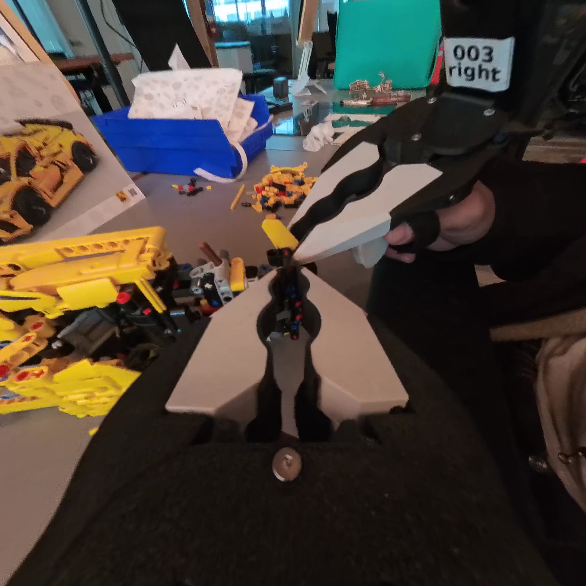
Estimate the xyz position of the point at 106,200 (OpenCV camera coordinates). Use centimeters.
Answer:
(-30.2, -15.1, 39.9)

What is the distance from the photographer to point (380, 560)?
3.9cm

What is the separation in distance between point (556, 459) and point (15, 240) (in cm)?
58.4

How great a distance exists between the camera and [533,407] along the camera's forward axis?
205 mm

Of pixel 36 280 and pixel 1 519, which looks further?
pixel 1 519

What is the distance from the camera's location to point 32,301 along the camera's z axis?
11.6 centimetres

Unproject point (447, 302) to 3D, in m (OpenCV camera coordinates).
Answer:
(0.140, 0.008, 0.222)

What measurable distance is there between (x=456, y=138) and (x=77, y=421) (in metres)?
0.33

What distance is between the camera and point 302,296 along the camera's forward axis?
0.427ft

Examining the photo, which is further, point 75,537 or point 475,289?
point 475,289

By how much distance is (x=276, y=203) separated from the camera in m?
0.40

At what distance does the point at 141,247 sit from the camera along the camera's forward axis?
0.422ft

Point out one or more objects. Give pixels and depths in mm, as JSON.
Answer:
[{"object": "blue bin", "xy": [177, 149], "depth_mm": 473}]

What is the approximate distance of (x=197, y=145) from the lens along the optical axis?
1.493 ft

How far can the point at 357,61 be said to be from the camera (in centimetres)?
103.8

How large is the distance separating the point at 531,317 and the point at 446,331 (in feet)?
0.34

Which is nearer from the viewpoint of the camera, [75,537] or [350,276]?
[75,537]

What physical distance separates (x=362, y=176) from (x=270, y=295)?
0.369ft
